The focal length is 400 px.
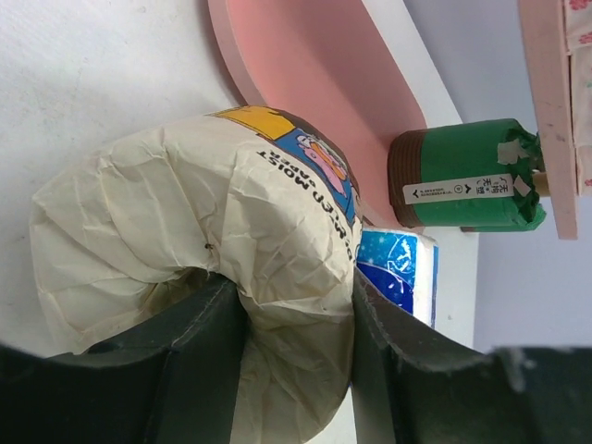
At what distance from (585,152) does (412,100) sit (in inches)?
8.04

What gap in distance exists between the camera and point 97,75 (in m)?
0.21

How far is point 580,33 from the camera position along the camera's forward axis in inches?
7.57

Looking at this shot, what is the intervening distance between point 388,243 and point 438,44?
479 mm

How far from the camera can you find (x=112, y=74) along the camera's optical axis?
21.2cm

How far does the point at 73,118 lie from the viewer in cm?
19.6

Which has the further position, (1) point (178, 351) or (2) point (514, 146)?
(2) point (514, 146)

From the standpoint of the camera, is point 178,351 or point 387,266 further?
point 387,266

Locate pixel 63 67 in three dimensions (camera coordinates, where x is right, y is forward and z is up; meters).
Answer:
(-0.110, 0.193, 0.073)

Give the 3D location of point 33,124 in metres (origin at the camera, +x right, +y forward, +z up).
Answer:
(-0.117, 0.182, 0.044)

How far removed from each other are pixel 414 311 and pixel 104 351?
0.784 feet

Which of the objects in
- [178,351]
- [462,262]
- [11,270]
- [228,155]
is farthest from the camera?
[462,262]

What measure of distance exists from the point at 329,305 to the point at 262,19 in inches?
8.60

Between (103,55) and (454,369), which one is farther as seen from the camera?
(103,55)

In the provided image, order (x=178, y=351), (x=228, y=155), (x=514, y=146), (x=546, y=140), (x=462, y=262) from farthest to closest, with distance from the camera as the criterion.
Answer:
(x=462, y=262), (x=514, y=146), (x=546, y=140), (x=228, y=155), (x=178, y=351)

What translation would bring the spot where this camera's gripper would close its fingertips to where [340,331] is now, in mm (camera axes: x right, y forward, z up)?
(14, -28, -15)

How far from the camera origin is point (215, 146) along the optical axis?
4.66 inches

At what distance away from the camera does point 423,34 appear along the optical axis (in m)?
0.61

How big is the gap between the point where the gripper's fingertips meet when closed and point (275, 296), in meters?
0.03

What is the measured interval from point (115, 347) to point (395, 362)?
5.1cm

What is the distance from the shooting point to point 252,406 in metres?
0.14

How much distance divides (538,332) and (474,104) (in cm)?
46.4

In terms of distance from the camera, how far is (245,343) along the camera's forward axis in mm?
129

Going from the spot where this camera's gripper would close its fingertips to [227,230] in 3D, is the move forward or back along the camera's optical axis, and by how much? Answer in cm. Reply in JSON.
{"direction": "back", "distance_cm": 3.3}

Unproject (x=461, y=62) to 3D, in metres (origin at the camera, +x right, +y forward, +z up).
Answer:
(0.269, 0.642, 0.259)

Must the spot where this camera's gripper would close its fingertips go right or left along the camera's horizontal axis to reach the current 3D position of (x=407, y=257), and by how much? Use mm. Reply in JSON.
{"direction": "right", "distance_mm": 78}

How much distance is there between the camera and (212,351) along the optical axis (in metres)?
0.09
